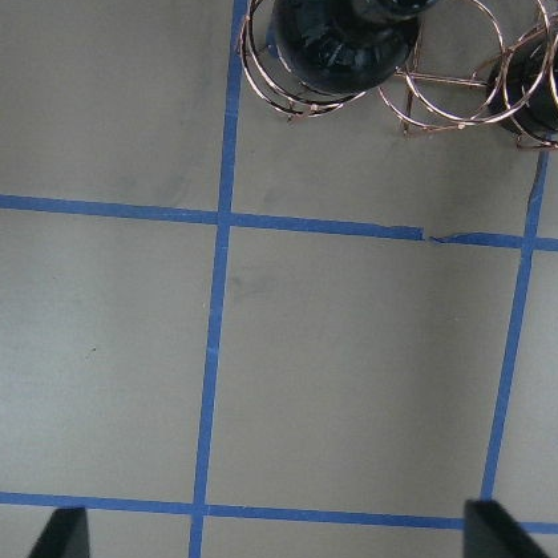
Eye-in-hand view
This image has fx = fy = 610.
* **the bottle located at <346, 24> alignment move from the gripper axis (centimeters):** right by 3.8; up by 16.1
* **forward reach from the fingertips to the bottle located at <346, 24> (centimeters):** 11.4
